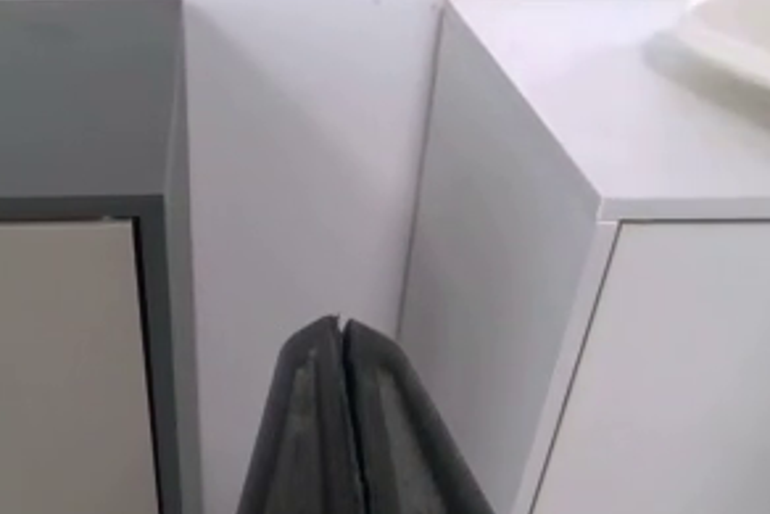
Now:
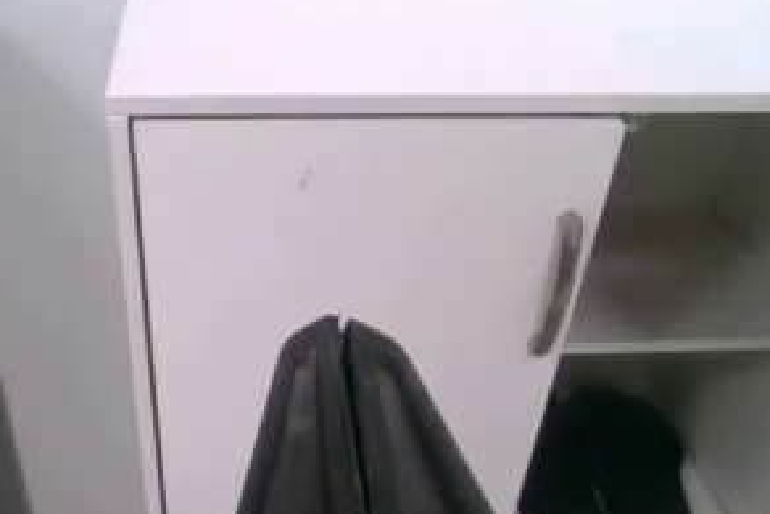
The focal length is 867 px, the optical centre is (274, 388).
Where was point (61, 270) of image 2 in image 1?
hidden
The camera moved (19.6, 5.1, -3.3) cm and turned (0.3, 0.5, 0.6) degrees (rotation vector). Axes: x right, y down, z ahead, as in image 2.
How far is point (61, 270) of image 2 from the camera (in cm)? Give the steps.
In image 1: hidden, so can't triangulate
Depth ≈ 77.8 cm
